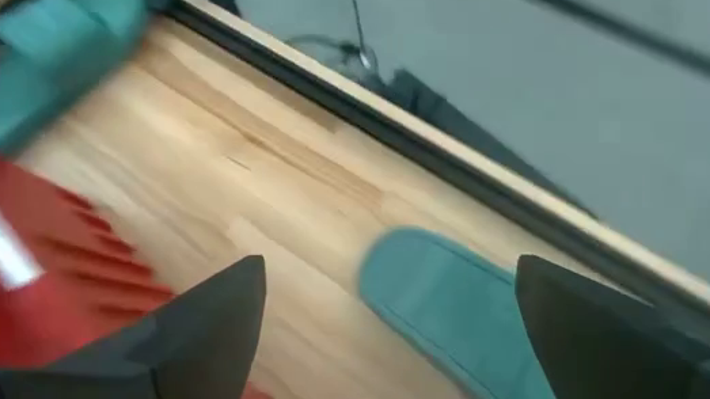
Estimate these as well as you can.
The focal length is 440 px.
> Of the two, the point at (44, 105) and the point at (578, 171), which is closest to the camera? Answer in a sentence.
It looks like the point at (44, 105) is nearer.
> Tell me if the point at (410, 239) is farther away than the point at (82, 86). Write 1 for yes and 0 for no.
0
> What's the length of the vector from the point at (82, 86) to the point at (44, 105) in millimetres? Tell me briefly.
41 millimetres
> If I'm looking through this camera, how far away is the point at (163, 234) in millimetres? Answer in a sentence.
I'd estimate 413 millimetres.
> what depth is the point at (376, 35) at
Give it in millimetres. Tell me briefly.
Roughly 1458 millimetres from the viewpoint.
